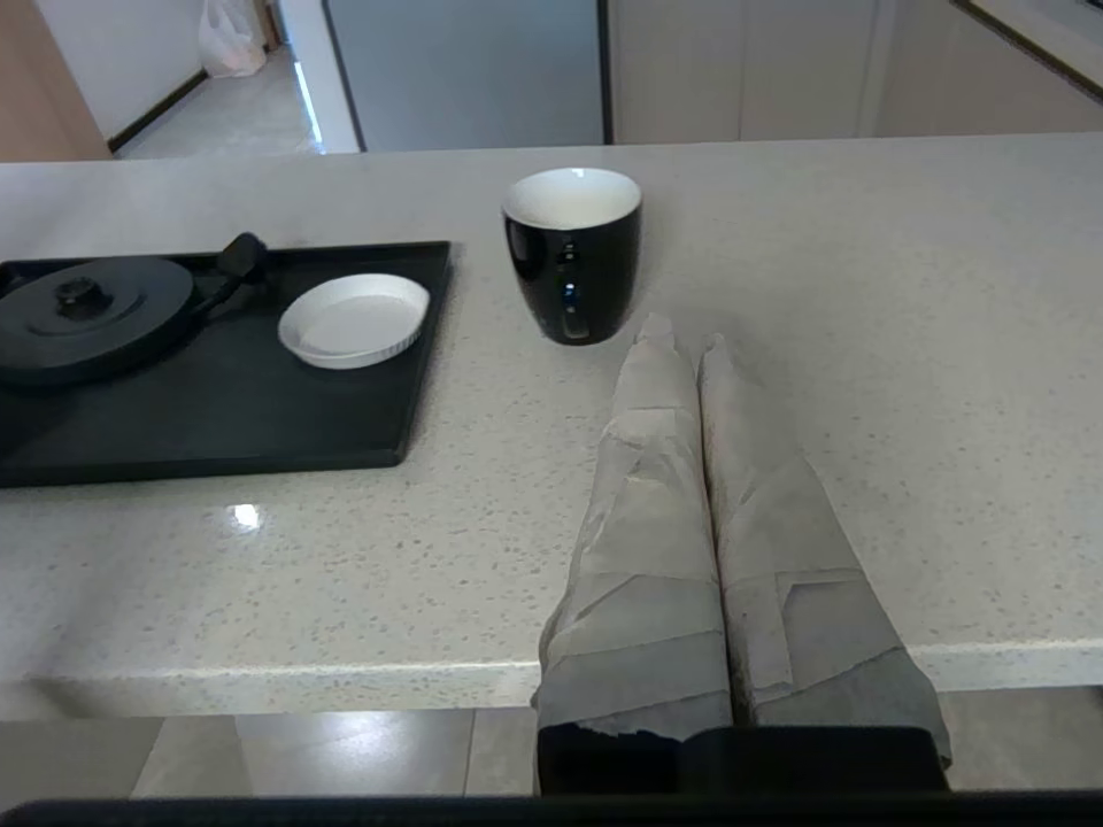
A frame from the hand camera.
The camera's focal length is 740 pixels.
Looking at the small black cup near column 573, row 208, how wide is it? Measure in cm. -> 8.0
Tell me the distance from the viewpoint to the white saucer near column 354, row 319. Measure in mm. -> 513
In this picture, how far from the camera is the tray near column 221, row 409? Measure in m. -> 0.454
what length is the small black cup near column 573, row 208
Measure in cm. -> 12.4
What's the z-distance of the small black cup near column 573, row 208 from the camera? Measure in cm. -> 50.6
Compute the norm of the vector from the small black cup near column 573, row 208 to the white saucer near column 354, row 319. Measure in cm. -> 17.2
